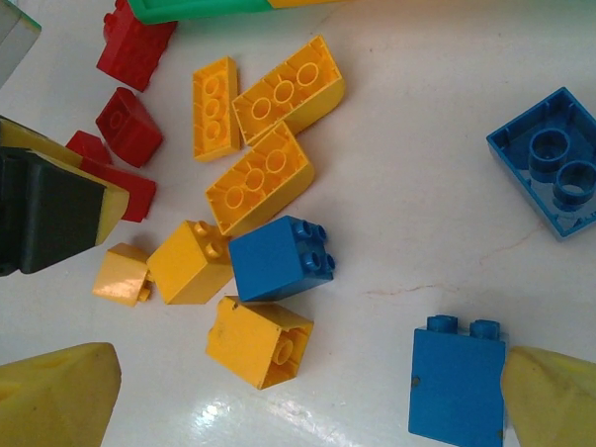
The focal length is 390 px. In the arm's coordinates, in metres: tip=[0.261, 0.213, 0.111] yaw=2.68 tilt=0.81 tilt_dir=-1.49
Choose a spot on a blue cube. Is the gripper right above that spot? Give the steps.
Blue cube: pixel (280, 258)
Spot straight below the gripper: (413, 336)
Offset right in the image ≈ -0.053 m
Offset up in the image ≈ 0.035 m
Image right, in the arm's axes = (cos(yaw), sin(yaw)) = (cos(2.68), sin(2.68)) = (-0.895, 0.445)
Image up, in the arm's axes = (-sin(yaw), cos(yaw)) = (-0.445, -0.895)
Move = offset right * image right + offset up * image up = -0.053 * (-0.895, 0.445) + 0.035 * (-0.445, -0.895) = (0.032, -0.055) m
New position = tip + move = (0.261, 0.213) + (0.032, -0.055) = (0.293, 0.158) m
Length of the move = sqrt(0.032^2 + (-0.055)^2) = 0.064 m
Lined up (within 0.02 m)? 0.064 >= 0.02, so no
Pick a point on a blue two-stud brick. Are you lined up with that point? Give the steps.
Blue two-stud brick: pixel (456, 389)
Spot straight below the gripper: (413, 336)
Offset right in the image ≈ 0.022 m
Offset up in the image ≈ -0.016 m
Image right, in the arm's axes = (cos(yaw), sin(yaw)) = (cos(2.68), sin(2.68)) = (-0.895, 0.445)
Image up, in the arm's axes = (-sin(yaw), cos(yaw)) = (-0.445, -0.895)
Move = offset right * image right + offset up * image up = 0.022 * (-0.895, 0.445) + (-0.016) * (-0.445, -0.895) = (-0.013, 0.024) m
New position = tip + move = (0.261, 0.213) + (-0.013, 0.024) = (0.248, 0.237) m
Length of the move = sqrt((-0.013)^2 + 0.024^2) = 0.027 m
Lined up (within 0.02 m)? 0.027 >= 0.02, so no
